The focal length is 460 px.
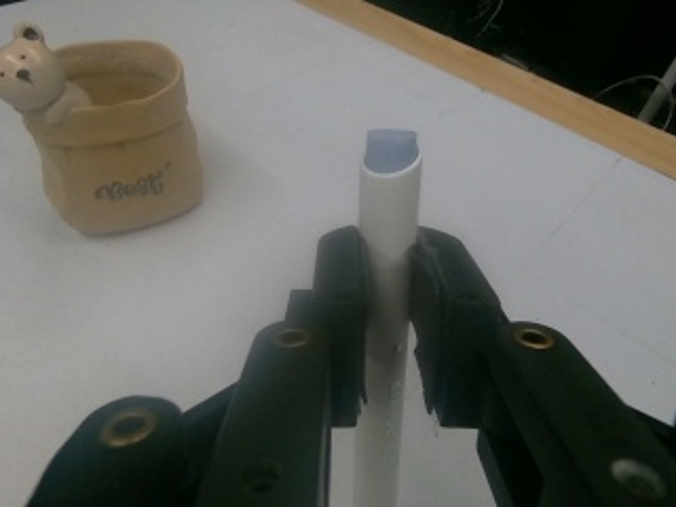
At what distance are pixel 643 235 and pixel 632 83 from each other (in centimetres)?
148.6

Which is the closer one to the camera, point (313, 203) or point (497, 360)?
point (497, 360)

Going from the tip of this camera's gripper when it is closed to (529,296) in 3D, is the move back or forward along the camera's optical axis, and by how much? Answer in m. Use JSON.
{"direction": "forward", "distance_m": 0.127}

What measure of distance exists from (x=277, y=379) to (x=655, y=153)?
40.1cm

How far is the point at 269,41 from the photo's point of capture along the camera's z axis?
0.419 meters

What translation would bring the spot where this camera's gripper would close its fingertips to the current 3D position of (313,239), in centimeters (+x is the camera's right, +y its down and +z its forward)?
(-2.5, -1.4, 14.8)

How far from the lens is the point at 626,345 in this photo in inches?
8.75

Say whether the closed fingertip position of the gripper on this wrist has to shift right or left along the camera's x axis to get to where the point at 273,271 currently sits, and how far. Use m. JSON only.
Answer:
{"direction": "left", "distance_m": 0.046}

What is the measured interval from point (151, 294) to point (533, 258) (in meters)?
0.207

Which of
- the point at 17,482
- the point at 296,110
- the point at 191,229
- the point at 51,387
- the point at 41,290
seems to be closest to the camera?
the point at 17,482

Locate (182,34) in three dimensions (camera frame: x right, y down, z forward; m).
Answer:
(-0.141, -0.199, 0.418)

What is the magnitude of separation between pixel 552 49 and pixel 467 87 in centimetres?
150.0

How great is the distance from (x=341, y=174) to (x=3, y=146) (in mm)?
222

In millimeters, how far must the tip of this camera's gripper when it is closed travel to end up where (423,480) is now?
108

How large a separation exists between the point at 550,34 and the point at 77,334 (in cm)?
180.4

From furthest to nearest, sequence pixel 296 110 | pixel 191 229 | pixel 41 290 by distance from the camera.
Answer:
pixel 296 110 > pixel 191 229 > pixel 41 290

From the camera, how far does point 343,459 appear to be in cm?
18.2

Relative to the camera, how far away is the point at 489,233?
0.269m

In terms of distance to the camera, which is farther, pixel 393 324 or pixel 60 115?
pixel 60 115

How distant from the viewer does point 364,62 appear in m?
0.399

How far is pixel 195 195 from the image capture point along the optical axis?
10.40 inches

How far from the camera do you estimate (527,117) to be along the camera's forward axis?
353 mm

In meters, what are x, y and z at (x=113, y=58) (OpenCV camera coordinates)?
(-0.120, -0.105, 0.247)

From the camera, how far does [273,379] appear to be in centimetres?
6.2

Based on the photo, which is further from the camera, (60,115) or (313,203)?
(313,203)

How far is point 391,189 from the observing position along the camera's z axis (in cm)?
8.5

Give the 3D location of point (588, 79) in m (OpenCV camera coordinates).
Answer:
(0.850, -0.592, 1.526)
